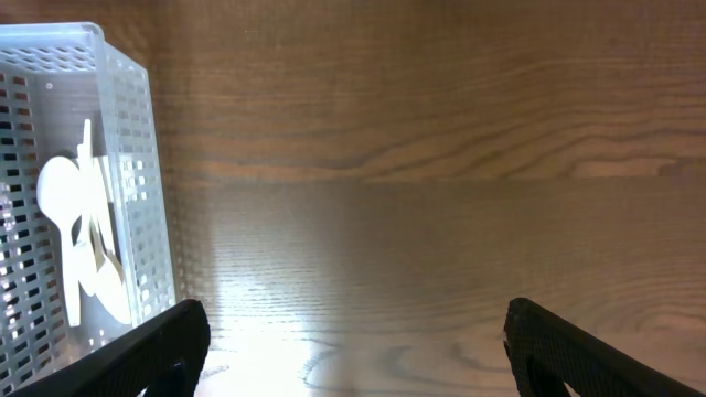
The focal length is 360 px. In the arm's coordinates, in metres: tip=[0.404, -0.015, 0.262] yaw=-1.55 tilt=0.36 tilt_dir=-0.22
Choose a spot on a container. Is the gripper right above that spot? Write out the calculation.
Container: pixel (72, 81)
Spot straight below the gripper: (327, 210)
Error right in the picture ≈ -0.239 m
Error up in the picture ≈ 0.124 m
Picture right, in the arm's axes = (cos(yaw), sin(yaw)) = (cos(-1.55), sin(-1.55)) = (0.021, -1.000)
Picture up, in the arm's axes = (-sin(yaw), cos(yaw)) = (1.000, 0.021)
Move = error right · picture right + error up · picture up = -0.239 · (0.021, -1.000) + 0.124 · (1.000, 0.021) = (0.119, 0.242) m
New position = tip + move = (0.404, -0.015) + (0.119, 0.242) = (0.523, 0.227) m
Length of the move = √(0.119² + 0.242²) = 0.270 m
Lined up (within 0.02 m)? 0.270 ≥ 0.02, so no
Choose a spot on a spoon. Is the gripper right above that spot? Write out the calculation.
Spoon: pixel (60, 185)
Spot straight below the gripper: (327, 210)
Error right in the picture ≈ -0.252 m
Error up in the picture ≈ 0.025 m
Picture right, in the arm's axes = (cos(yaw), sin(yaw)) = (cos(-1.55), sin(-1.55)) = (0.021, -1.000)
Picture up, in the arm's axes = (-sin(yaw), cos(yaw)) = (1.000, 0.021)
Move = error right · picture right + error up · picture up = -0.252 · (0.021, -1.000) + 0.025 · (1.000, 0.021) = (0.020, 0.253) m
New position = tip + move = (0.404, -0.015) + (0.020, 0.253) = (0.424, 0.238) m
Length of the move = √(0.020² + 0.253²) = 0.254 m
Lined up (within 0.02 m)? 0.254 ≥ 0.02, so no
